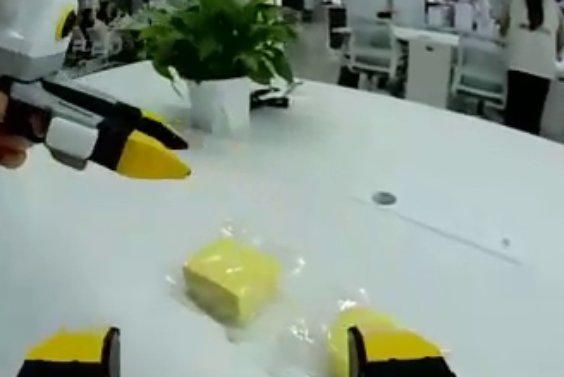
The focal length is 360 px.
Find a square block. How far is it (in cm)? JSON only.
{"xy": [236, 278], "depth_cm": 36.9}
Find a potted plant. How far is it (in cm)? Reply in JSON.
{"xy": [222, 49], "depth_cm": 75.1}
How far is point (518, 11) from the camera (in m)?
1.767
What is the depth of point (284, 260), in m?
0.447
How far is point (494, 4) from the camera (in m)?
4.379
